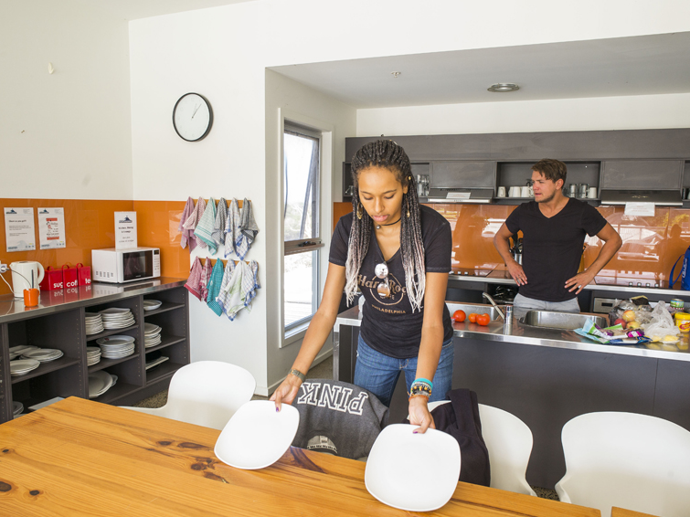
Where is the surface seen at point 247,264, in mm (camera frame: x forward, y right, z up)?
(3867, -732, -46)

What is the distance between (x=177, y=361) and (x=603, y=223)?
10.8 feet

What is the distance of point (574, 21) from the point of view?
2.95 m

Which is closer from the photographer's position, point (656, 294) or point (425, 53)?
point (425, 53)

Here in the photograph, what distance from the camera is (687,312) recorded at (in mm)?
2623

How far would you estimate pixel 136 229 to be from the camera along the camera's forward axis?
420cm

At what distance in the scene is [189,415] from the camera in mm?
2030

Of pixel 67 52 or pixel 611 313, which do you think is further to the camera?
pixel 67 52

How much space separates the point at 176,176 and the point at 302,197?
1.11 metres

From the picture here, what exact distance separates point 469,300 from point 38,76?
12.7 ft

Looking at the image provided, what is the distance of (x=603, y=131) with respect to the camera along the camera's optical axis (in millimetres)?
4372

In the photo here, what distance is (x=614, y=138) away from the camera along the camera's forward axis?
4.32 m

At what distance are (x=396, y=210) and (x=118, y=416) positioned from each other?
1.18m

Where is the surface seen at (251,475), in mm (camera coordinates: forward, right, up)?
(1356, -247, -575)

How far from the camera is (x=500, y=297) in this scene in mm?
4495

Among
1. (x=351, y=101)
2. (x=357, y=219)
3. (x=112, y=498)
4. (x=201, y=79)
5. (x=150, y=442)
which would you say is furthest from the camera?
(x=351, y=101)

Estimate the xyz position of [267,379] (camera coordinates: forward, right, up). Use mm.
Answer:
(3991, -603, -941)

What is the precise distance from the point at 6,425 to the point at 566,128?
473 centimetres

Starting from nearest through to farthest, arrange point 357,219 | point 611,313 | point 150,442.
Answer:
point 150,442 → point 357,219 → point 611,313

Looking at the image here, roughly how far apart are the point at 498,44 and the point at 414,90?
143 cm

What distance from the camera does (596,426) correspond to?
5.32 feet

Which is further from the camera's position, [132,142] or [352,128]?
[352,128]

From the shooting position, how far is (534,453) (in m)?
2.69
